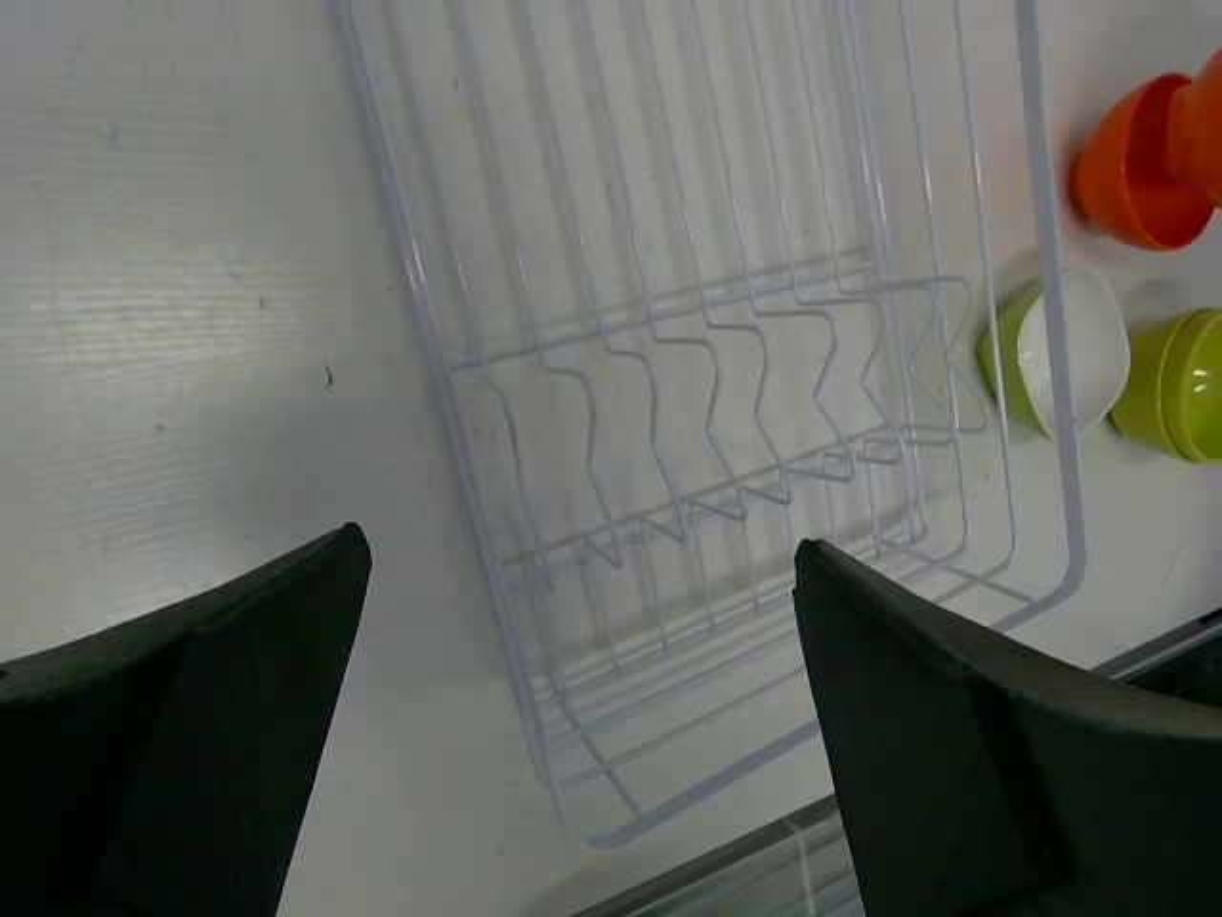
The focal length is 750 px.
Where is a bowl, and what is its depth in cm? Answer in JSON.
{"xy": [1194, 354], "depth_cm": 50.1}
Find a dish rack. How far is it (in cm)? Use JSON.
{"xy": [697, 228], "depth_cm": 40.3}
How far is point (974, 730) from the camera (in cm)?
7.6
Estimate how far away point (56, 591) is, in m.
0.294
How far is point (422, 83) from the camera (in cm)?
33.5
